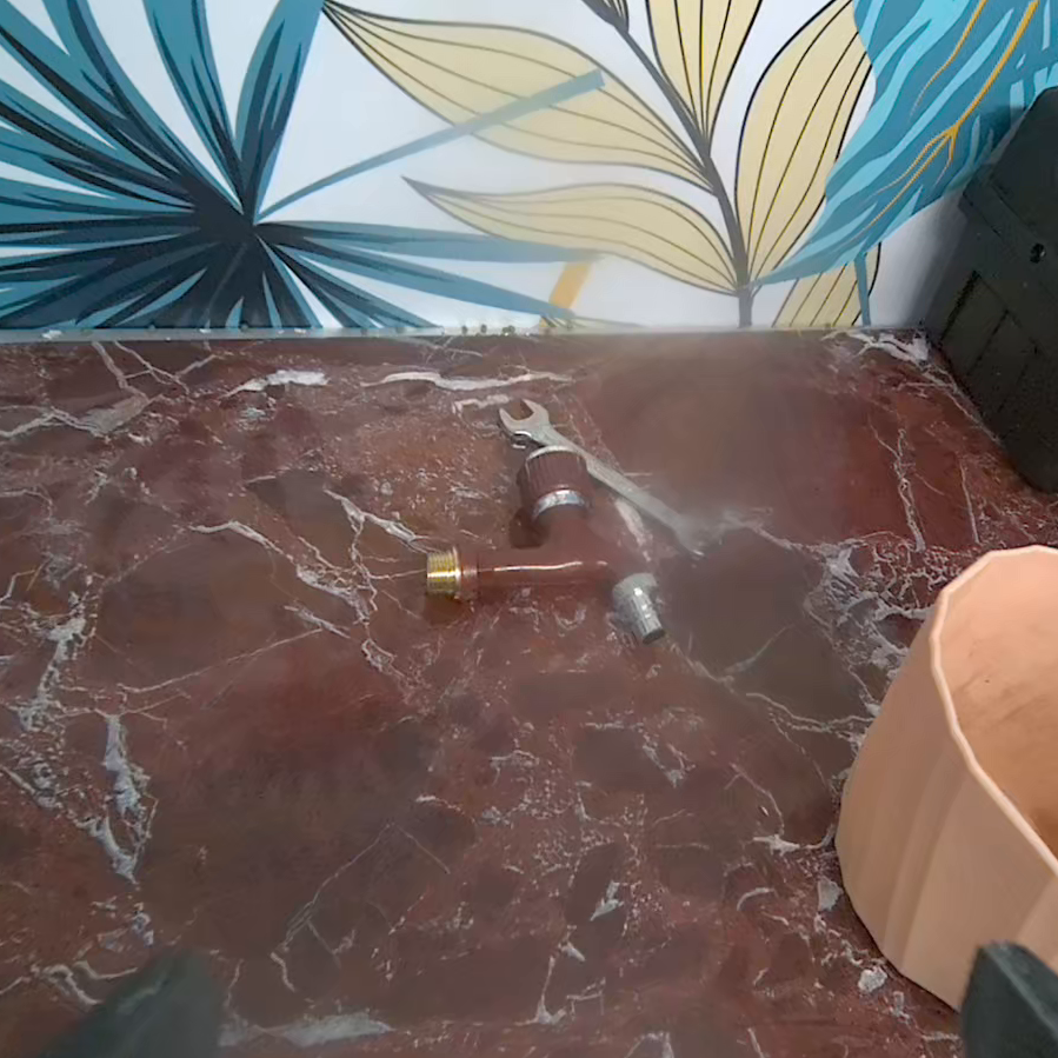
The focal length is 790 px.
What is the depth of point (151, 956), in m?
0.271
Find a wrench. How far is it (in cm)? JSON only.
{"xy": [613, 483], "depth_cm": 45.3}
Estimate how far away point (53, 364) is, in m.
0.441
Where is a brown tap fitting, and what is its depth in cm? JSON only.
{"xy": [574, 560], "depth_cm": 38.9}
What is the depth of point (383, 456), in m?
0.441
